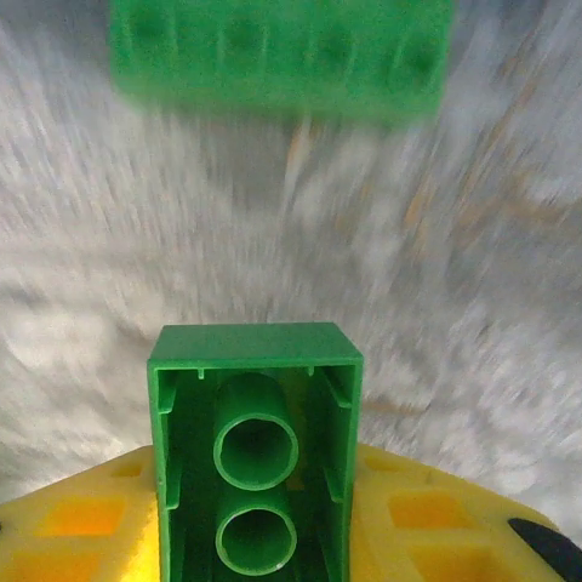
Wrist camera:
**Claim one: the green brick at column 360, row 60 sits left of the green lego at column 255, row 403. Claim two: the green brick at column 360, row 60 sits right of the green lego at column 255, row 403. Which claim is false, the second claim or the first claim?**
The first claim.

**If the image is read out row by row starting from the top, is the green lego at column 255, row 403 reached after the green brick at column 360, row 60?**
Yes.

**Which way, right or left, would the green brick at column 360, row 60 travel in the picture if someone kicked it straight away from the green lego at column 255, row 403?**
Right.

